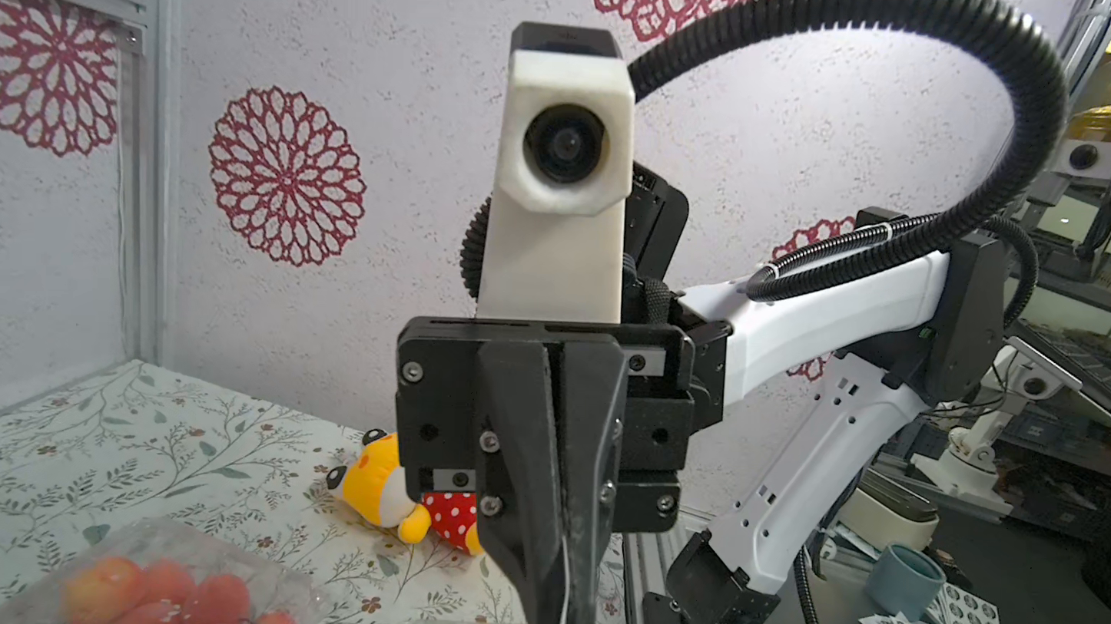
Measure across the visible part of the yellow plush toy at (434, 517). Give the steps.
Physical span: about 15.8 cm
Edges: (358, 460), (480, 552)
Span in pixels = sqrt((480 - 358)^2 + (552 - 460)^2) = 153 px
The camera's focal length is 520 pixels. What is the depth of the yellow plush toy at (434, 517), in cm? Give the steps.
Distance = focal length * physical span / span in pixels = 520 * 15.8 / 153 = 53.7 cm
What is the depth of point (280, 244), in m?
0.69
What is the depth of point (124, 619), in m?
0.34
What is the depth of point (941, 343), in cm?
36.1
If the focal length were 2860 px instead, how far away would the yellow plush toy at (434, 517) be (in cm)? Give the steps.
Distance = focal length * physical span / span in pixels = 2860 * 15.8 / 153 = 295.3 cm
